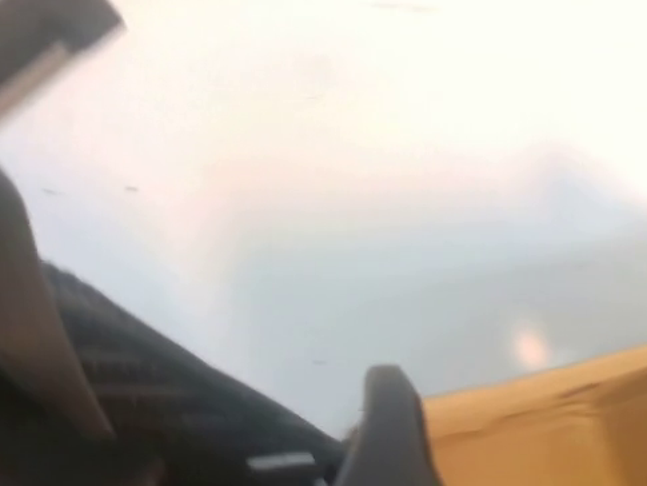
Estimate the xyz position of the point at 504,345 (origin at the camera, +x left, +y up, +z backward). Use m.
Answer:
(-0.127, -0.072, -0.568)

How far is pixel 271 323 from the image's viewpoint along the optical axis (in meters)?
0.519

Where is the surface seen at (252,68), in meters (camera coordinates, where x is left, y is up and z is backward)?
(0.053, 0.131, -0.608)

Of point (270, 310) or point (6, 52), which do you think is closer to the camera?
point (6, 52)

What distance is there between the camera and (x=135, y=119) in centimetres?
55.6

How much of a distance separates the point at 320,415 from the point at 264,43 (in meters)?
0.292

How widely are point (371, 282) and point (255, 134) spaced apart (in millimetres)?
137

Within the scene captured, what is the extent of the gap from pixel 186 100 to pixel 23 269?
0.453m

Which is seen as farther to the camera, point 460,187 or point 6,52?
point 460,187

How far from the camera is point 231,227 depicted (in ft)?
1.776

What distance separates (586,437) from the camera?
0.549m

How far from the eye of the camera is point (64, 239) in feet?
1.639

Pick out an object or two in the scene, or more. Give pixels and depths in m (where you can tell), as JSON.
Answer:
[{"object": "shoe", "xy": [174, 409]}, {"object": "box", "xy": [586, 461], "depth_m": 0.543}]

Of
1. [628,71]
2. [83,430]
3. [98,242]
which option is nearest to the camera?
[83,430]

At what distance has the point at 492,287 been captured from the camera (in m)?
0.587

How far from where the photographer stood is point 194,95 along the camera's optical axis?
58.1cm

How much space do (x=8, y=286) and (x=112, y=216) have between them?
15.35 inches

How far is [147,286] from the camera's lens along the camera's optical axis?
0.503 m
